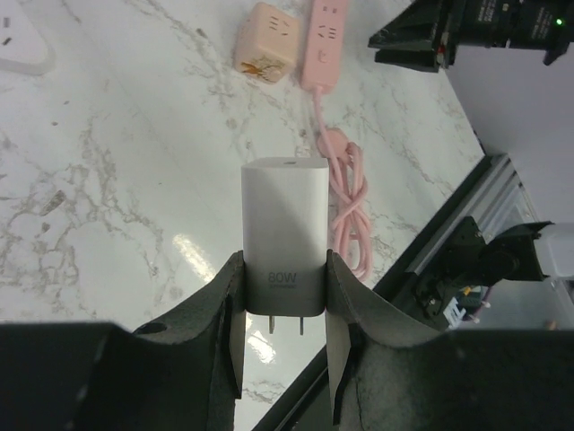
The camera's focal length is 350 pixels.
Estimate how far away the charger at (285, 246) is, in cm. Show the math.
True size ≈ 3.0 cm
Edges: (243, 246), (326, 246)
Apparent size = 326 − 243 = 83 px
Distance from the camera = focal length × true size / apparent size = 350 × 3.0 / 83 = 12.7 cm
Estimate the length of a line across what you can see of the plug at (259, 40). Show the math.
True size ≈ 7.1 cm
Edges: (240, 32), (297, 55)
Apparent size = √((297 − 240)² + (55 − 32)²) = 61 px
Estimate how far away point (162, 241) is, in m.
0.346
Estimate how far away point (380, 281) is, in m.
0.497
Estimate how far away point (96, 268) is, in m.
0.314
